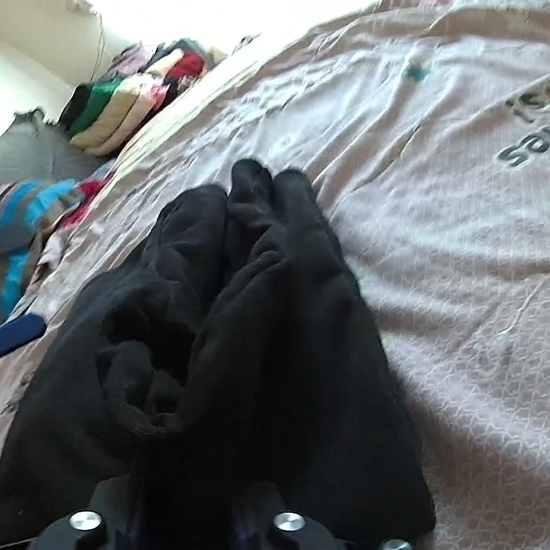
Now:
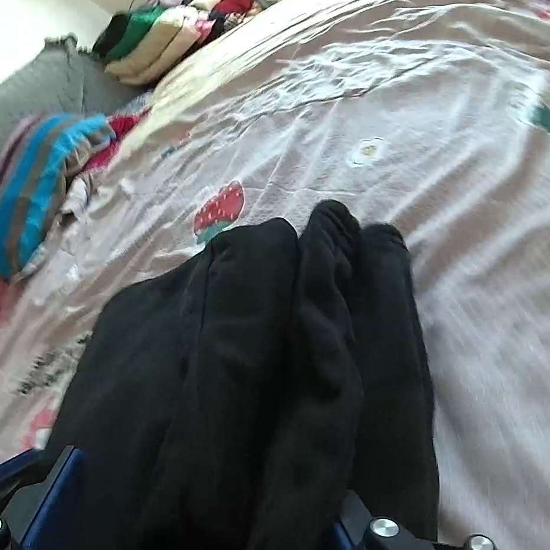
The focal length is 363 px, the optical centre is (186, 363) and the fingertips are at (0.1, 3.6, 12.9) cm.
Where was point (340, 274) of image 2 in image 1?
[259, 191]
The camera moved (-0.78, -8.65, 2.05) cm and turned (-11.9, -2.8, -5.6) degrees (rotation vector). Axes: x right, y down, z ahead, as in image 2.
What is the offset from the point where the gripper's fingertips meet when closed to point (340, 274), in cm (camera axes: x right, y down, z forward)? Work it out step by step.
In image 1: (259, 191)
Lens distortion: too large to triangulate
Depth by eye ~ 13.2 cm
Right of the camera ~ 6.2 cm
Down from the camera ~ -3.5 cm
From the fingertips = (right, down, depth) - fingertips = (6.2, -3.5, 13.2) - (0.1, 3.6, 12.9) = (6.1, -7.1, 0.3) cm
Between the fingers? no
